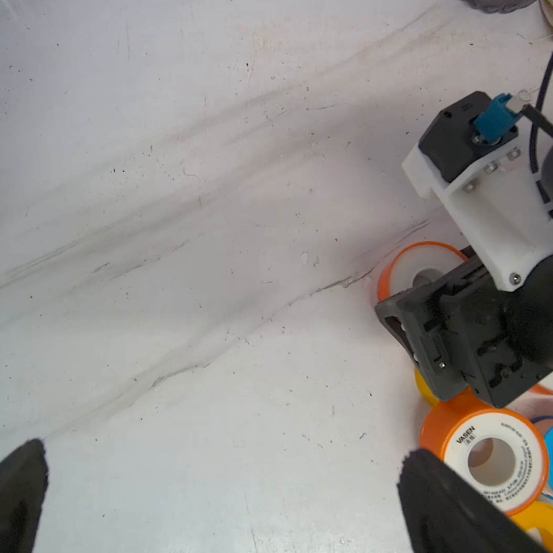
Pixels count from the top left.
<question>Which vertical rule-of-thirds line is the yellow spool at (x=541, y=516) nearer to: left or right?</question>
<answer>right</answer>
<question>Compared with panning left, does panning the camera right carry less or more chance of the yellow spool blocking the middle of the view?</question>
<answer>more</answer>
